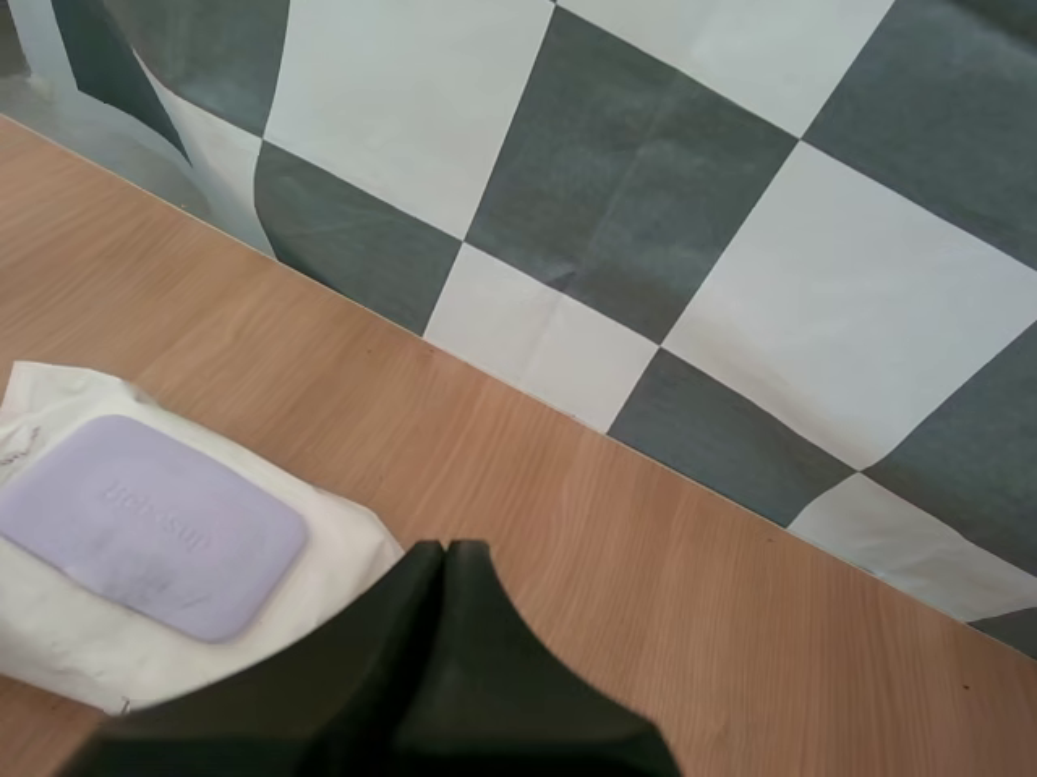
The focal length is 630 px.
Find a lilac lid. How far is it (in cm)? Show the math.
Pixel: (159, 530)
Endpoints: (42, 456), (267, 597)
Apparent size = √((267 - 42)² + (597 - 456)²) = 266 px
Real size ≈ 11.1 cm
Depth = focal length · real size / apparent size = 630 · 11.1 / 266 = 26.3 cm
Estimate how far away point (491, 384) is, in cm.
46.3
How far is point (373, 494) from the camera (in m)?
0.38
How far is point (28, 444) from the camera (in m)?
0.29
